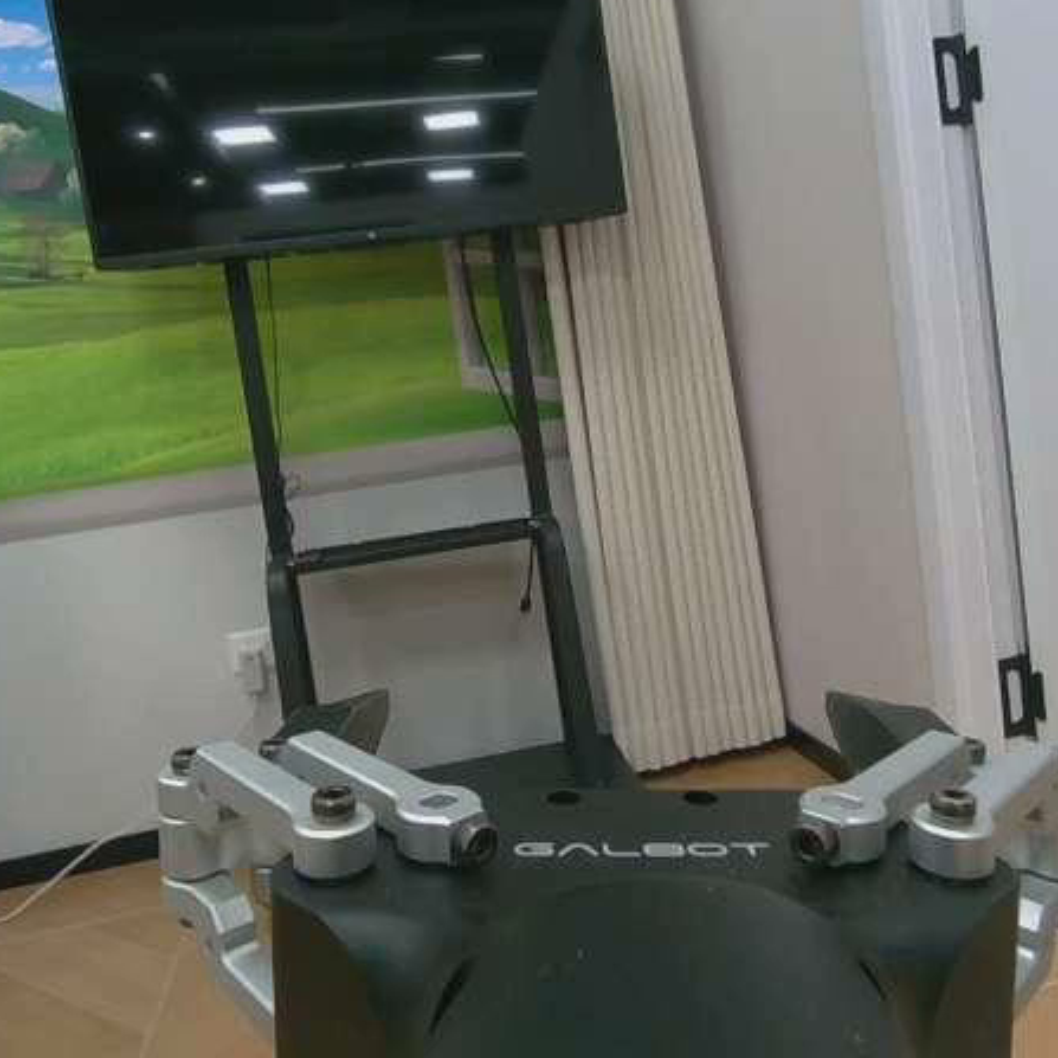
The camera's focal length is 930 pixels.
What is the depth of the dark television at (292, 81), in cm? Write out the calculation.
True span: about 95.7 cm
Edges: (66, 106), (605, 48)
Span in the image = sqrt((605 - 66)^2 + (106 - 48)^2) = 542 px
Depth = focal length * true span / span in the image = 930 * 95.7 / 542 = 164.2 cm
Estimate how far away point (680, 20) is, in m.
1.94
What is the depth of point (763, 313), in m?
1.84
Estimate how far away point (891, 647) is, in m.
1.58
